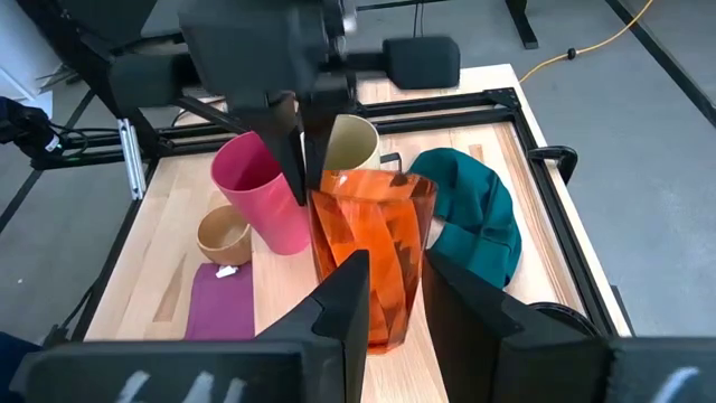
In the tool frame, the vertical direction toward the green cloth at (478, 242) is down.
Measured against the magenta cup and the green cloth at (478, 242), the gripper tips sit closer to the magenta cup.
